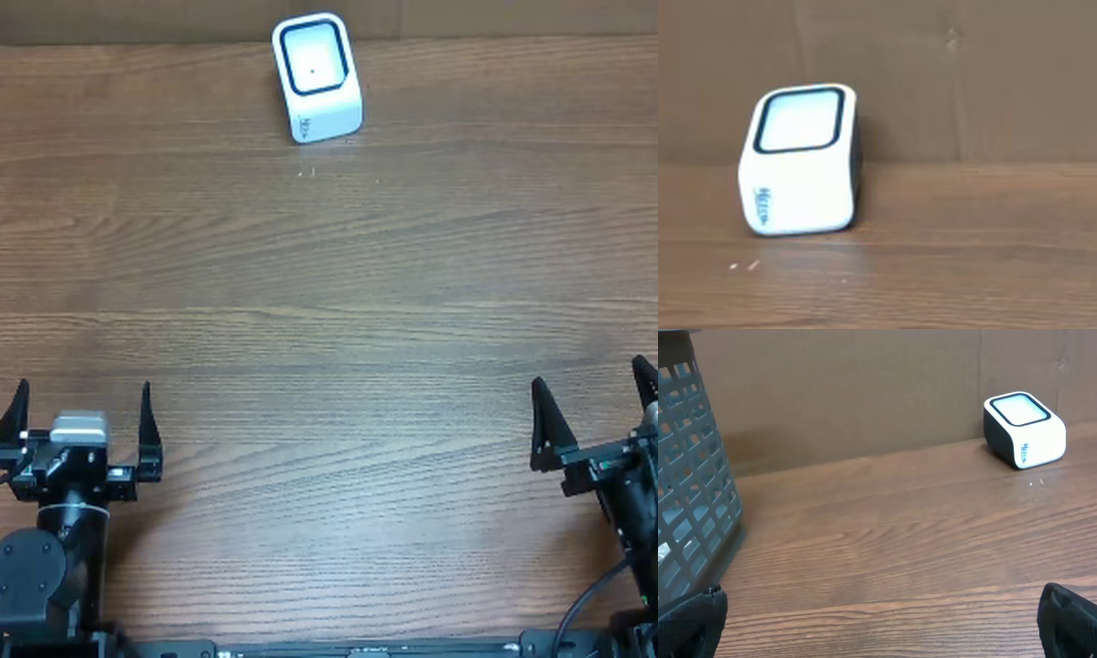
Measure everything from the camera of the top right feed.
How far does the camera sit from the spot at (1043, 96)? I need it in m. 0.603 meters
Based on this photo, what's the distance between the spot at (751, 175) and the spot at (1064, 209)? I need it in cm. 24.7 centimeters
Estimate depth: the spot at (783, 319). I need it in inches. 17.8 inches
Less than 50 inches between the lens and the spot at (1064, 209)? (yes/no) yes
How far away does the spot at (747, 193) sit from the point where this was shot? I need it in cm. 55.0 centimeters
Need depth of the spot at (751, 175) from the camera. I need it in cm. 54.6 centimeters
